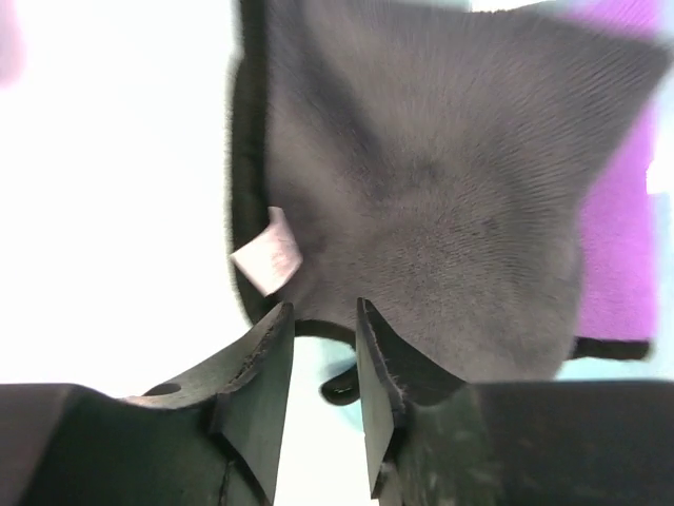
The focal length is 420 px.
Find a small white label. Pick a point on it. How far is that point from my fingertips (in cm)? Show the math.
Where the fingertips would meet: at (324, 310), depth ≈ 14.9 cm
Small white label: at (270, 258), depth ≈ 17.7 cm
Ahead = object depth - fingertip depth = 17.7 - 14.9 = 2.8 cm
Right of the fingertips ≈ -2.4 cm
Down from the fingertips ≈ -1.8 cm
Straight-line distance = √(ahead² + right² + down²) = √(2.8² + (-2.4)² + (-1.8)²) = 4.1 cm
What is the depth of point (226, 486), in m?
0.067
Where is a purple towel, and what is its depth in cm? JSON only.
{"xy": [618, 290], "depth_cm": 17.0}
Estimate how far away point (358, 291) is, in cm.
18.9
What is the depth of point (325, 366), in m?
0.251
